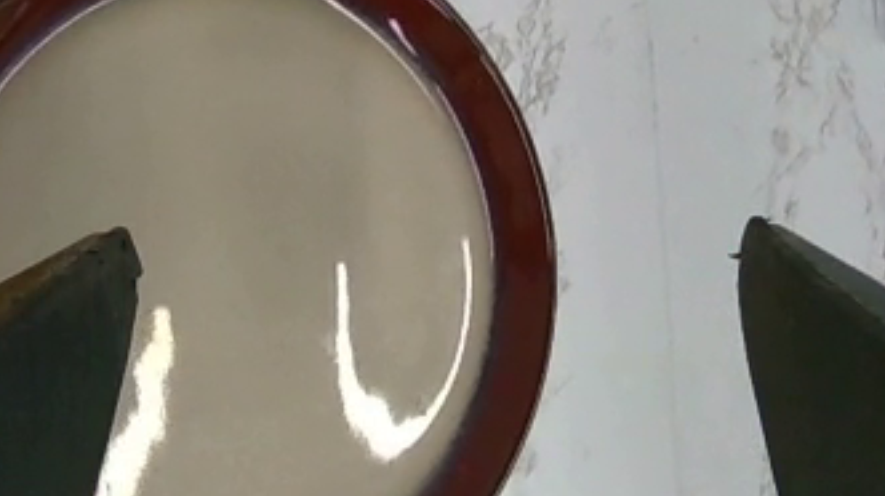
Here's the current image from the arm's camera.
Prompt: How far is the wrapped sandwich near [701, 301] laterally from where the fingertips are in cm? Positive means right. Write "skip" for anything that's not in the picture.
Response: skip

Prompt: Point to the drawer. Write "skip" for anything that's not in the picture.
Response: skip

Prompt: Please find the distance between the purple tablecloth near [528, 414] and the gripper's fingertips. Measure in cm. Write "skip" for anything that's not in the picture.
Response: skip

Prompt: maroon-rimmed plate visible? (yes/no)
Response: Yes.

